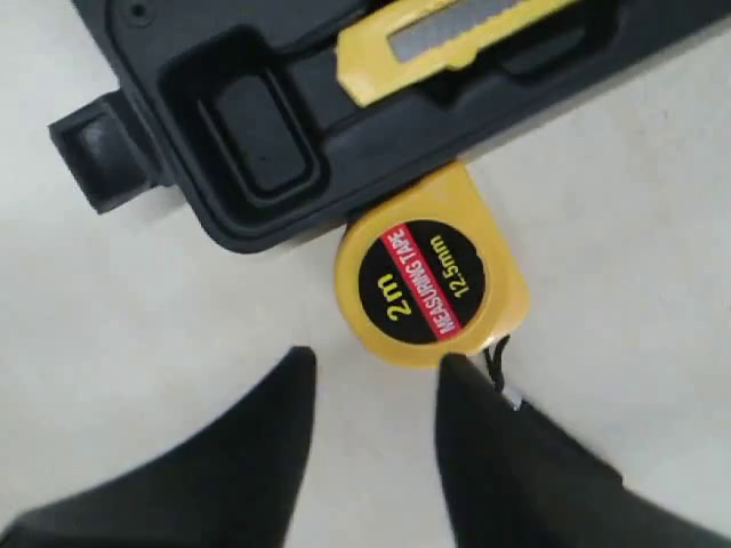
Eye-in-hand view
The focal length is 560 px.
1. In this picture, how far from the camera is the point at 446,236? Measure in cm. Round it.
17 cm.
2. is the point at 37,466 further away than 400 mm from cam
No.
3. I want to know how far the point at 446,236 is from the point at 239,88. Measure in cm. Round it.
8 cm.
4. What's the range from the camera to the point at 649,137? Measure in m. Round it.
0.19 m.
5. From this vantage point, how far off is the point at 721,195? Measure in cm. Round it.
19 cm.
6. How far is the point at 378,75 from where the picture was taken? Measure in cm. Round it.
16 cm.
